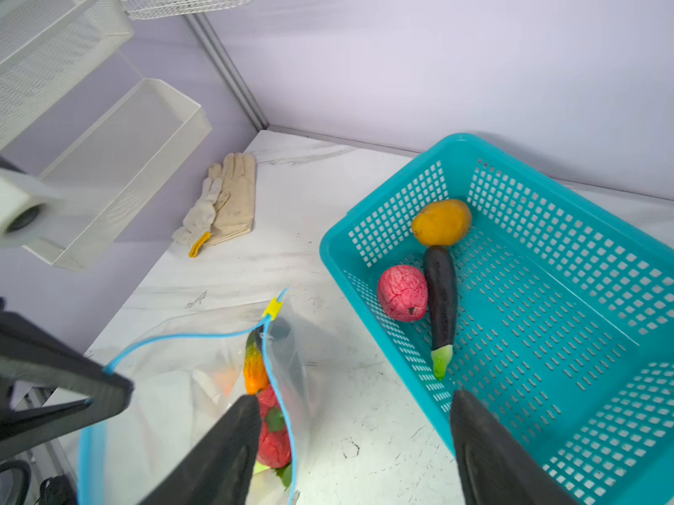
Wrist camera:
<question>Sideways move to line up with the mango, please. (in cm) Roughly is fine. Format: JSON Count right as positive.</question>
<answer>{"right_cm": 13}</answer>
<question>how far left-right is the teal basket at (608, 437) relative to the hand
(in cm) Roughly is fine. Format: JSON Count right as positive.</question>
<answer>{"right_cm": 23}</answer>
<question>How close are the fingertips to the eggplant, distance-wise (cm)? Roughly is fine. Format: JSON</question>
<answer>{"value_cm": 30}</answer>
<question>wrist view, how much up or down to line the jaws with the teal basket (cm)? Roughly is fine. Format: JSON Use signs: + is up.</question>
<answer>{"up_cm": -17}</answer>
